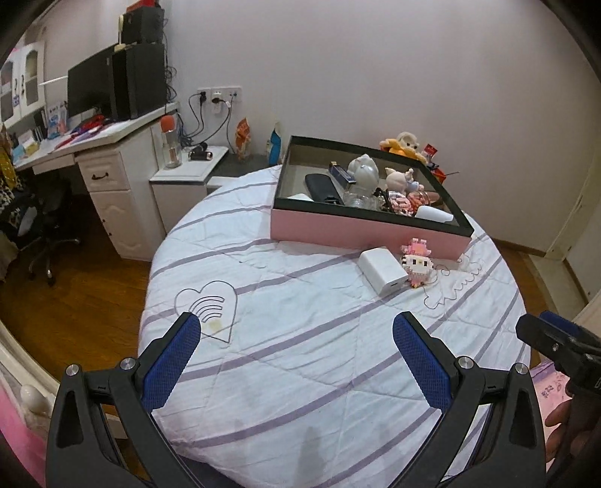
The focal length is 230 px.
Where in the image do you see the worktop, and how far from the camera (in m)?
(300, 337), 0.197 m

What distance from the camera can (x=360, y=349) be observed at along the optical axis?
0.630 feet

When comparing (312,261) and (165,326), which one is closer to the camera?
(165,326)

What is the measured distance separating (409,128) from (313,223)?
117.5cm

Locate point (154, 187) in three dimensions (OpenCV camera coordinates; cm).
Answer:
(-67.4, -28.5, 93.6)

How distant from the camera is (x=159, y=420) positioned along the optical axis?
12.9cm

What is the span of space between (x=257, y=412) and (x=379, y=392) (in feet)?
0.340

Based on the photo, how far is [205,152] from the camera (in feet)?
3.334

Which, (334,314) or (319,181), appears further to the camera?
(319,181)

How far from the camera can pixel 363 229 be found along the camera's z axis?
0.268m

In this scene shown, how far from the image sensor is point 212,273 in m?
0.235

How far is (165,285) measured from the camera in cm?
21.7

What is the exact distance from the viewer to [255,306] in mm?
215

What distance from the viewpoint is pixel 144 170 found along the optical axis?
33.57 inches

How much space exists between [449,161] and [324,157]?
3.935ft

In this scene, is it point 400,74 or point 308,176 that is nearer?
point 308,176

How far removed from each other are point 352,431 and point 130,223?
116.6 cm

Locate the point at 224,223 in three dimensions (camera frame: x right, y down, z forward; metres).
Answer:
(-0.092, -0.030, 0.293)
